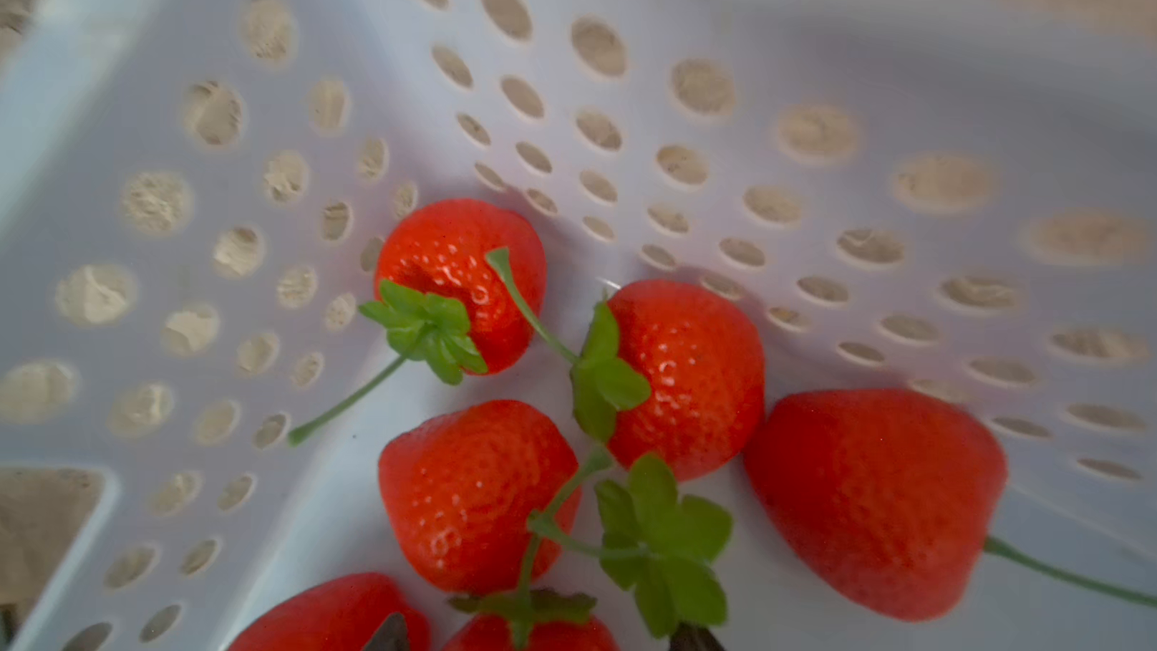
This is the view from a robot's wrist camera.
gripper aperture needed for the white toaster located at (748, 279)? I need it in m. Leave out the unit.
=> not in view
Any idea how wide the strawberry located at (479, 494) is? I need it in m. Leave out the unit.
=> 0.036
